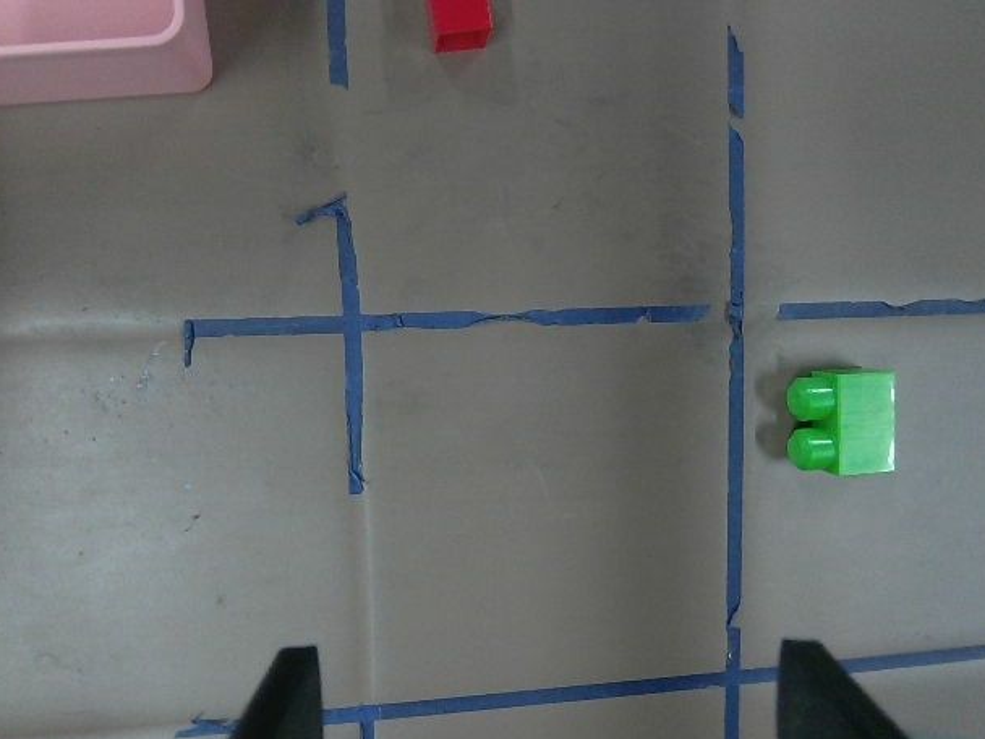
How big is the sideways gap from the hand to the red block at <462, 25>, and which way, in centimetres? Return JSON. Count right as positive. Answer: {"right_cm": -2.7}
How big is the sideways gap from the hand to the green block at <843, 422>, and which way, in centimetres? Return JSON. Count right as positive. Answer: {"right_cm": 20.0}
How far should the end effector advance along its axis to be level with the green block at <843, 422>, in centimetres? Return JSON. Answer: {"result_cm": 29.7}
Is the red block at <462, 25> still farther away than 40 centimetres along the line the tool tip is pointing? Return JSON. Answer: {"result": false}
